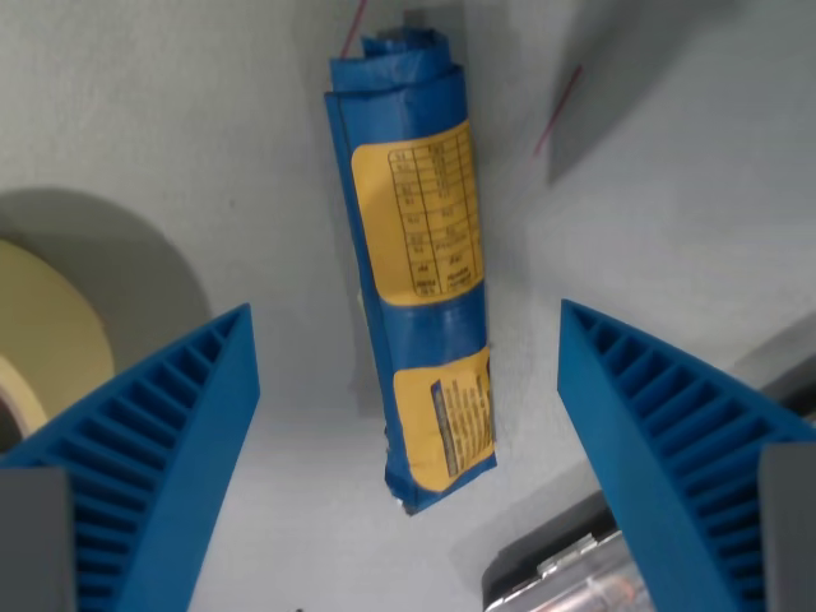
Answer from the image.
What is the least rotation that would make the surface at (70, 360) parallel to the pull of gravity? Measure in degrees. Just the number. 0
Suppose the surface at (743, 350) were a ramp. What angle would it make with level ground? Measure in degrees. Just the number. 0
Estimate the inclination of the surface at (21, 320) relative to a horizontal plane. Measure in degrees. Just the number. 90
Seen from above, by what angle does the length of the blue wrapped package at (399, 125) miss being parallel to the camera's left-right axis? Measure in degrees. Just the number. 83
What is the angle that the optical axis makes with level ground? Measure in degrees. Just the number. 65
